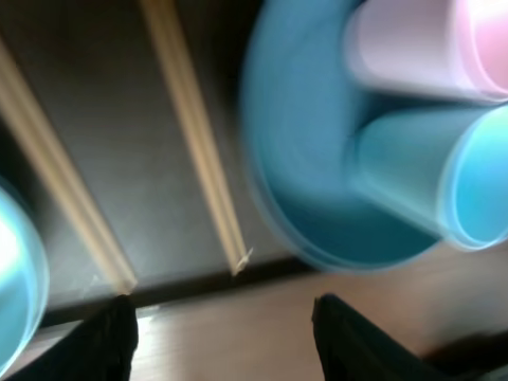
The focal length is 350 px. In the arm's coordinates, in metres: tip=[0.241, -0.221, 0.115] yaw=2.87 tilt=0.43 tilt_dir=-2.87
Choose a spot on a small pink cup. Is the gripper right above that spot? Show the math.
Small pink cup: pixel (436, 48)
Spot straight below the gripper: (146, 202)
Gap right in the picture: about 0.122 m
Gap up in the picture: about 0.083 m
Picture right, in the arm's axes = (cos(yaw), sin(yaw)) = (cos(2.87), sin(2.87)) = (-0.963, 0.268)
Picture up, in the arm's axes = (-sin(yaw), cos(yaw)) = (-0.268, -0.963)
Move = gap right * picture right + gap up * picture up = 0.122 * (-0.963, 0.268) + 0.083 * (-0.268, -0.963) = (-0.140, -0.047) m
New position = tip + move = (0.241, -0.221) + (-0.140, -0.047) = (0.101, -0.268) m
Length of the move = sqrt((-0.140)^2 + (-0.047)^2) = 0.148 m
Lined up (within 0.02 m)? 0.148 >= 0.02, so no
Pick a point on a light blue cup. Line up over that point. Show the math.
Light blue cup: pixel (455, 167)
Spot straight below the gripper: (146, 202)
Gap right in the picture: about 0.130 m
Gap up in the picture: about 0.029 m
Picture right, in the arm's axes = (cos(yaw), sin(yaw)) = (cos(2.87), sin(2.87)) = (-0.963, 0.268)
Picture up, in the arm's axes = (-sin(yaw), cos(yaw)) = (-0.268, -0.963)
Move = gap right * picture right + gap up * picture up = 0.130 * (-0.963, 0.268) + 0.029 * (-0.268, -0.963) = (-0.133, 0.007) m
New position = tip + move = (0.241, -0.221) + (-0.133, 0.007) = (0.108, -0.214) m
Length of the move = sqrt((-0.133)^2 + 0.007^2) = 0.133 m
Already lined up (within 0.02 m)? 0.133 >= 0.02, so no
